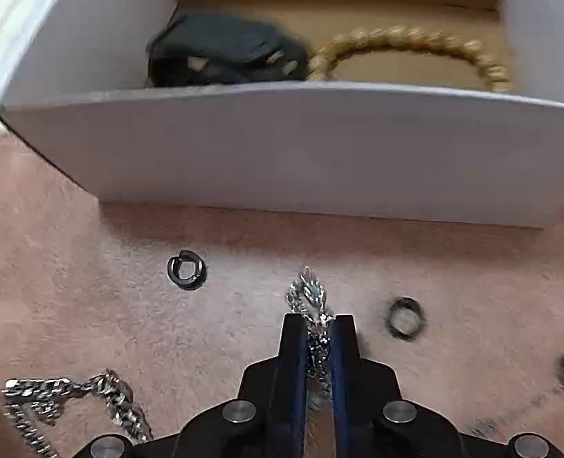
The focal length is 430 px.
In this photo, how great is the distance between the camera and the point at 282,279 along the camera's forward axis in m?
0.143

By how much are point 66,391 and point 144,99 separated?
115mm

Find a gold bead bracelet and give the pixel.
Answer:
(416, 46)

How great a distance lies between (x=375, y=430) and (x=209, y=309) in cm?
8.3

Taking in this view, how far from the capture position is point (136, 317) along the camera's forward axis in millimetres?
147

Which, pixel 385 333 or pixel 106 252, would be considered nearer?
pixel 385 333

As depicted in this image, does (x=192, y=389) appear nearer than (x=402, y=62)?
Yes

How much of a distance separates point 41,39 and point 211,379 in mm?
128

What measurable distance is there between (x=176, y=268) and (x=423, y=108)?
0.103 meters

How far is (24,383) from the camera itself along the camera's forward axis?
0.474ft

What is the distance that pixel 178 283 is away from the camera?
14.8 centimetres

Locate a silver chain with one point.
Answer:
(310, 301)

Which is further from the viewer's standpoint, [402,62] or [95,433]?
[402,62]

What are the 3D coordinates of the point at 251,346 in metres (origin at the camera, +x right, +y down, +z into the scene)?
(-0.010, 0.039, 0.137)

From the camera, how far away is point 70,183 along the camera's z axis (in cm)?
17.5

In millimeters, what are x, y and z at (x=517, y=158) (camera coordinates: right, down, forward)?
(60, -18, 96)

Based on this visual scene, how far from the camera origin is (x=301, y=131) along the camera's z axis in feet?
0.328

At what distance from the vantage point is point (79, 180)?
14.9cm

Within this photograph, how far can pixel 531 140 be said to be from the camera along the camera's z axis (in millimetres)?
87
